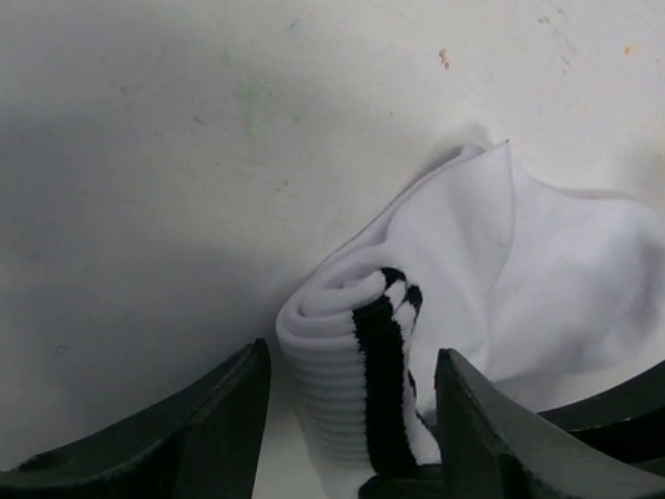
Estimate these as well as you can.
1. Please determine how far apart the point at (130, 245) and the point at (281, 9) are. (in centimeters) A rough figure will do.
Around 6 centimeters.
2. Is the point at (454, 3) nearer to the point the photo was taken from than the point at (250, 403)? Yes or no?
No.
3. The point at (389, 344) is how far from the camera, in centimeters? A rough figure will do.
Around 14 centimeters.
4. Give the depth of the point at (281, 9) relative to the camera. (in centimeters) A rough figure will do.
Around 13 centimeters.
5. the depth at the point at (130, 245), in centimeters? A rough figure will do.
Around 13 centimeters.
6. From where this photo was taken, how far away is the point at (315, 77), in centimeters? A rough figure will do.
Around 14 centimeters.
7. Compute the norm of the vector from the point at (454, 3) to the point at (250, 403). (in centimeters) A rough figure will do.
Around 12 centimeters.
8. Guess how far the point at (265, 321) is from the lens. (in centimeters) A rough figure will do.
Around 15 centimeters.
